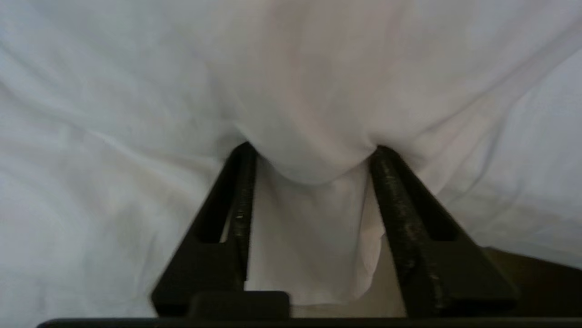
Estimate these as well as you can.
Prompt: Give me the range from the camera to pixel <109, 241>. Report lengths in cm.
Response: 15.6 cm.

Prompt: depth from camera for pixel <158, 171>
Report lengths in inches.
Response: 6.1 in.

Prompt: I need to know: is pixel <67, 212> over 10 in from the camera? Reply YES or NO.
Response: NO.

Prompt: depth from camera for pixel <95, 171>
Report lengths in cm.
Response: 15.3 cm.

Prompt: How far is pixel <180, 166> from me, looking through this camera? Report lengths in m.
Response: 0.154 m.

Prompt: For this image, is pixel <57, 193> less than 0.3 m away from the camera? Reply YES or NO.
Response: YES.

